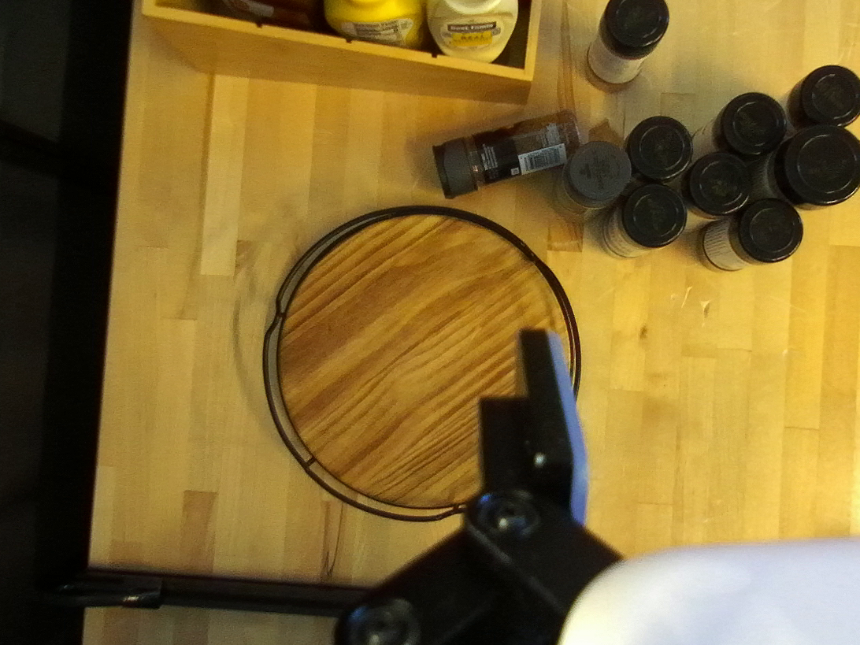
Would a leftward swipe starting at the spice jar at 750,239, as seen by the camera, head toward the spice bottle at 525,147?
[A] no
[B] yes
B
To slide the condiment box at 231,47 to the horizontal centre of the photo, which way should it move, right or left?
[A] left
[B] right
B
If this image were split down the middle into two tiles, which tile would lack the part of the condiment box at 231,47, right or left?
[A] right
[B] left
A
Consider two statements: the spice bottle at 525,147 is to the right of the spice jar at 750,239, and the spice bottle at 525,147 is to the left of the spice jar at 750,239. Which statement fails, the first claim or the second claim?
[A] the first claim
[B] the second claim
A
